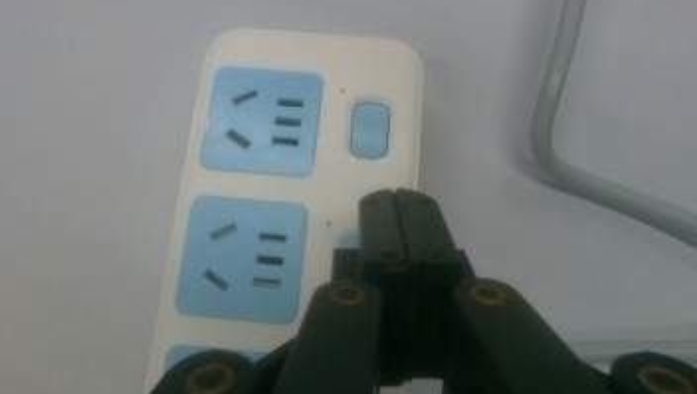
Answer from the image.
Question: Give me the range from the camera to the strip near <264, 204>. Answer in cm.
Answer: It's about 12.6 centimetres away.

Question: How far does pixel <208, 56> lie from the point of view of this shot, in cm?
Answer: It's roughly 13.8 centimetres from the lens.

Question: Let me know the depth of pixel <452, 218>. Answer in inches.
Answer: Looks like 6.1 inches.

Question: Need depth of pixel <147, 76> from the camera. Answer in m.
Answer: 0.167 metres or so.

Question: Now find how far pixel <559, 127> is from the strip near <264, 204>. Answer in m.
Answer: Best guess: 0.113 metres.

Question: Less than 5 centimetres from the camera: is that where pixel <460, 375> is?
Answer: No.

